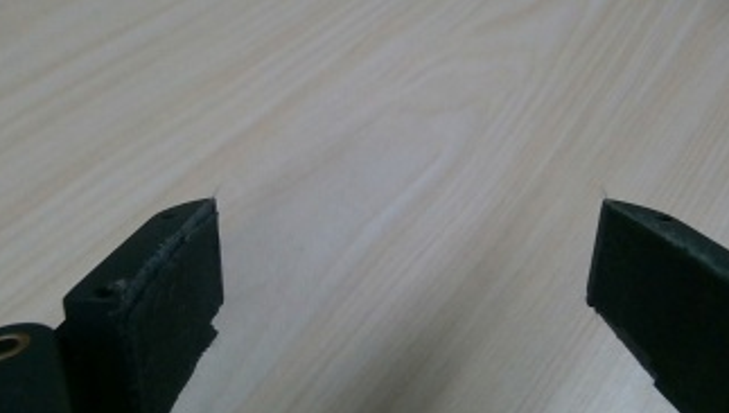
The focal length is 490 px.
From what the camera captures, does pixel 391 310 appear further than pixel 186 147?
No

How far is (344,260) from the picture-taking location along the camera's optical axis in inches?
6.30

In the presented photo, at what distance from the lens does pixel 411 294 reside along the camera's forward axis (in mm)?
156

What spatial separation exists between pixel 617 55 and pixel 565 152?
64mm

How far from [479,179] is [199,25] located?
0.14 m

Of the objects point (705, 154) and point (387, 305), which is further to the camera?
point (705, 154)

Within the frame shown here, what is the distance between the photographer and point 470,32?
0.704 ft

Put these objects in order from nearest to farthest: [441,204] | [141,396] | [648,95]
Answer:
[141,396], [441,204], [648,95]

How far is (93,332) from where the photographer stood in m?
0.07

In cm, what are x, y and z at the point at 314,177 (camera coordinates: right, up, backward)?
(-1.8, 1.1, -17.5)

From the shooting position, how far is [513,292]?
0.517 ft

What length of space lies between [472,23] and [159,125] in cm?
14.0

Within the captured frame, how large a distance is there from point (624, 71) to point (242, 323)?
185 millimetres

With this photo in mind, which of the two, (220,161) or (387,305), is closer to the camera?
(387,305)

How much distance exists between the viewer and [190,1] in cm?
21.8

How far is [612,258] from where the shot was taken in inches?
3.63

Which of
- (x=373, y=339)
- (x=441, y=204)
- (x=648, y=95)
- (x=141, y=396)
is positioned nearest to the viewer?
(x=141, y=396)

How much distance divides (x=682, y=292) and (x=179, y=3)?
0.724ft

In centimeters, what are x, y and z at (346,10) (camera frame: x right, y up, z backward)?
(-0.8, 8.9, -21.9)

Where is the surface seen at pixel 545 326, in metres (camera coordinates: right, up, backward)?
(0.056, -0.037, -0.153)

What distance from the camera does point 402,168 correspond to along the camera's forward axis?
178 mm

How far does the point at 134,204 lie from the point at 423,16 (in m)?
0.14

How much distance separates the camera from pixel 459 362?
146 millimetres
